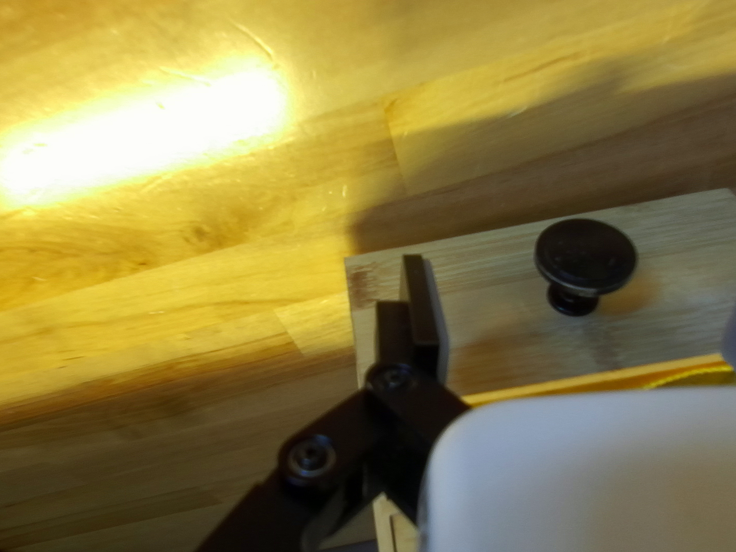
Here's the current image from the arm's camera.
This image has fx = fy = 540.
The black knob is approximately 0.030 m in width.
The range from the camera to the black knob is 0.168 m.
